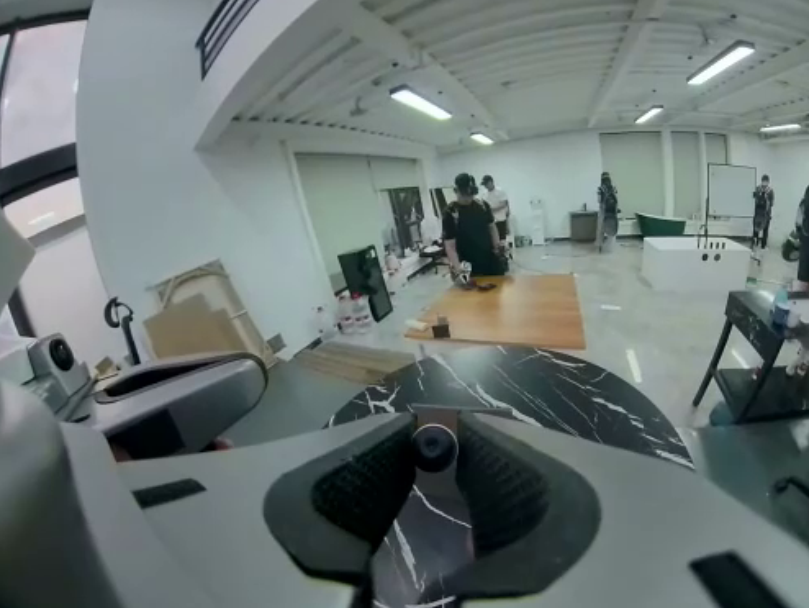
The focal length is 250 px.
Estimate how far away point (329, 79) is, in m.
1.964
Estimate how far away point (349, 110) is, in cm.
288.4
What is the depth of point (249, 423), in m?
1.627
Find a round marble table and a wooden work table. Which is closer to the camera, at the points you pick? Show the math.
Round marble table: at (562, 381), depth ≈ 58.4 cm
Wooden work table: at (526, 307), depth ≈ 158.6 cm
Comparison: 58.4 < 158.6
Closer: round marble table
